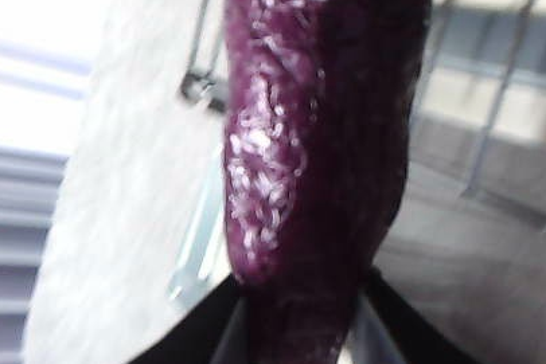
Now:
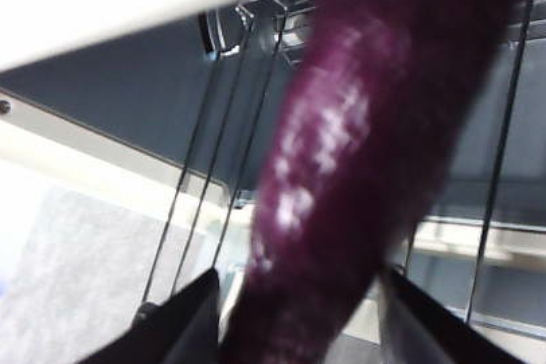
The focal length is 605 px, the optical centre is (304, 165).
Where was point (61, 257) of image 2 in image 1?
[136, 33]
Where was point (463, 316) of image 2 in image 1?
[522, 78]
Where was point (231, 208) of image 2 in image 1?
out of view
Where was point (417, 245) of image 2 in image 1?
[479, 0]
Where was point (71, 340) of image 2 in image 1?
[151, 112]
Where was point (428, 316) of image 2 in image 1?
on the gripper
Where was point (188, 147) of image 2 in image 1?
out of view
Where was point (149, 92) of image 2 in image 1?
out of view
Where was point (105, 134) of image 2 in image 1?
out of view
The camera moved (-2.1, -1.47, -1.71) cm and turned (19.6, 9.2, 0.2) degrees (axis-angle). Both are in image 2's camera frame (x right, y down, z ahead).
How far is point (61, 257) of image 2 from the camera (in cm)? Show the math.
In image 1: (136, 33)
Lens distortion: small
Corrected for the turn = (136, 33) rotated by (-19.6, -9.2, -0.2) degrees = (28, 242)
Shift in x = 28 - 61 = -33 px
Pixels from centre = 28 - 304 = -276 px
Depth = (focal length * move right - pixels from centre * move ahead) / shift = (605 * (-2.1) - (-276) * (-1.71)) / (-33) = (-1270.5 - 471.96) / (-33) = -1742.46 / (-33) = 52.8 cm
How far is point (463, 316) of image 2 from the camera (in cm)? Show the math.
In image 1: (522, 78)
Lens distortion: small
Corrected for the turn = (522, 78) rotated by (-19.6, -9.2, -0.2) degrees = (418, 286)
Shift in x = 418 - 463 = -45 px
Pixels from centre = 418 - 304 = 114 px
Depth = (focal length * move right - pixels from centre * move ahead) / shift = (605 * (-2.1) - 114 * (-1.71)) / (-45) = (-1270.5 - (-194.94)) / (-45) = -1075.56 / (-45) = 23.9 cm
